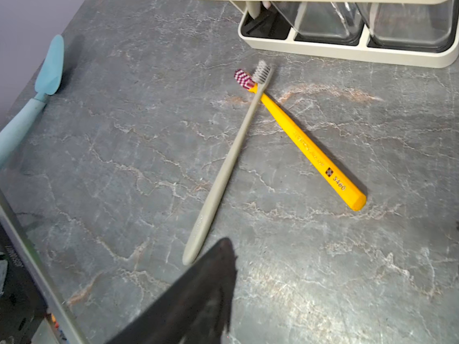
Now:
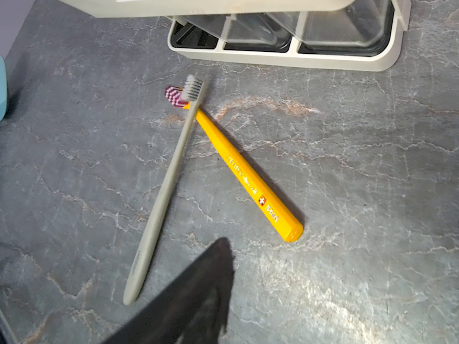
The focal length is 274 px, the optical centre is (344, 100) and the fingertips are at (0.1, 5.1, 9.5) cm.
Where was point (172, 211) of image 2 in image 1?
[233, 182]
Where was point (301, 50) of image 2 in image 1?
[370, 45]
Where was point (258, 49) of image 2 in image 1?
[327, 41]
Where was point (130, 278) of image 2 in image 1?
[190, 241]
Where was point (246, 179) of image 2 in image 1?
[312, 154]
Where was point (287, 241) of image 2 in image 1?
[352, 209]
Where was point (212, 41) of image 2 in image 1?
[280, 33]
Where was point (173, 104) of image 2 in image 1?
[241, 86]
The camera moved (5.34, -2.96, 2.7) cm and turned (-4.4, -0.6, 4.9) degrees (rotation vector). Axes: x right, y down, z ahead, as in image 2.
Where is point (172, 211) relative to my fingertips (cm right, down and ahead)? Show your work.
Same point in image 1: (233, 182)
Lens distortion: small
Without the rotation = (233, 182) rotated by (4.4, 0.6, -4.9) degrees = (245, 168)
Parallax in x = 245 - 172 = 73 px
Pixels from centre = 245 - 344 = -99 px
Depth = (focal length · move right - pixels from centre · move ahead) / parallax = (274 · 5.34 - (-99) · 2.7) / 73 = (1463.16 - (-267.3)) / 73 = 1730.46 / 73 = 23.7 cm
Right of the camera ≈ -14.9 cm
Down from the camera ≈ 9.0 cm
From the fingertips = (right, down, depth) - fingertips = (-14.9, 9.0, 23.7) - (0.1, 5.1, 9.5) = (-15.0, 3.9, 14.2) cm
Between the fingers? no
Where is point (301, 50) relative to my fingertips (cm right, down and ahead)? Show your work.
Same point in image 1: (370, 45)
Lens distortion: small
Without the rotation = (370, 45) rotated by (4.4, 0.6, -4.9) degrees = (368, 20)
Parallax in x = 368 - 301 = 67 px
Pixels from centre = 368 - 344 = 24 px
Depth = (focal length · move right - pixels from centre · move ahead) / parallax = (274 · 5.34 - 24 · 2.7) / 67 = (1463.16 - 64.8) / 67 = 1398.36 / 67 = 20.9 cm
Right of the camera ≈ -3.3 cm
Down from the camera ≈ -3.5 cm
From the fingertips = (right, down, depth) - fingertips = (-3.3, -3.5, 20.9) - (0.1, 5.1, 9.5) = (-3.4, -8.6, 11.4) cm
Between the fingers? no
